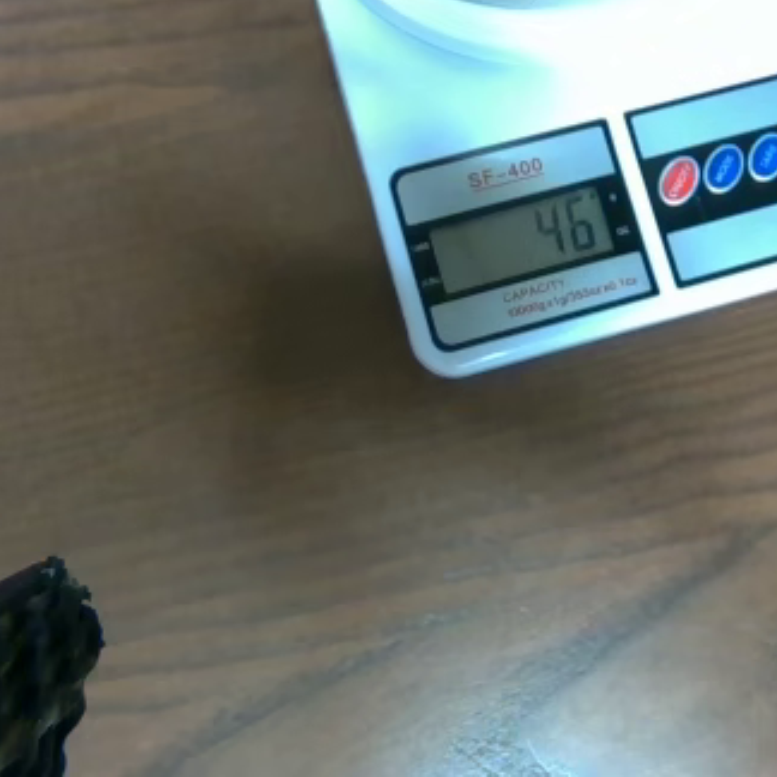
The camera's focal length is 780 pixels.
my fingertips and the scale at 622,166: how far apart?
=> 169 mm
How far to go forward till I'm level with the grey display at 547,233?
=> 148 mm
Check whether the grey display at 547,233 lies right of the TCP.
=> Yes
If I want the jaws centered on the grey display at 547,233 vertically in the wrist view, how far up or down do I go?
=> 2 mm up
